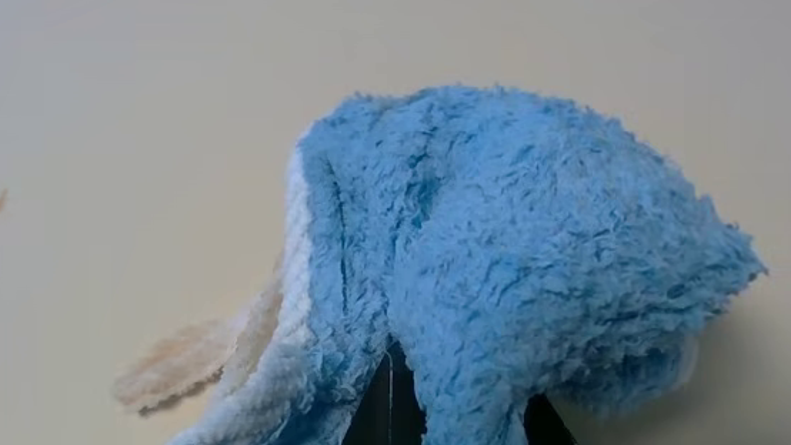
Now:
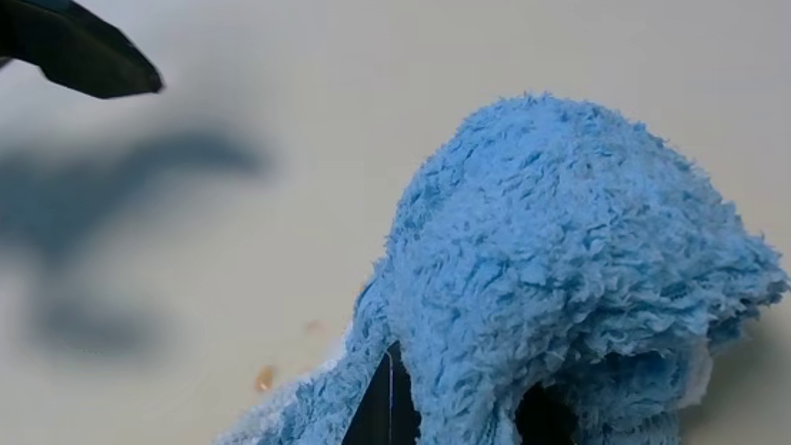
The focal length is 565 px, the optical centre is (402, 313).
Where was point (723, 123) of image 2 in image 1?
[40, 47]
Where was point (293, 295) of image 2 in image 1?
out of view
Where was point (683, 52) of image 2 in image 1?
[30, 0]
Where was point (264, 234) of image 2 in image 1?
out of view
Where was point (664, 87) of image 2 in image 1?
[15, 25]
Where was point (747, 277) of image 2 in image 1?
moved
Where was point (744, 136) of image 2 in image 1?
[48, 54]
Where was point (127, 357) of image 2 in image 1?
out of view
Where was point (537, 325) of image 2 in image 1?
moved
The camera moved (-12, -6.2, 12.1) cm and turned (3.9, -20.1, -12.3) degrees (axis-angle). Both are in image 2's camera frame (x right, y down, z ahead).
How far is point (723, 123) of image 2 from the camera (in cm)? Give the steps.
Match in image 1: (40, 47)
Lens distortion: small
With the camera's turn undone = (40, 47) rotated by (-3.9, 20.1, 12.3) degrees = (330, 81)
Shift in x = 330 - 723 = -393 px
Pixels from centre = 330 - 402 = -72 px
Depth = (focal length · move right - pixels from centre · move ahead) / shift = (565 · (-12) - (-72) · 12.1) / (-393) = (-6780 - (-871.2)) / (-393) = -5908.8 / (-393) = 15.0 cm
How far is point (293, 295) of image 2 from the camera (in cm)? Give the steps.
Match in image 1: out of view, so can't triangulate
Depth ≈ 17.0 cm
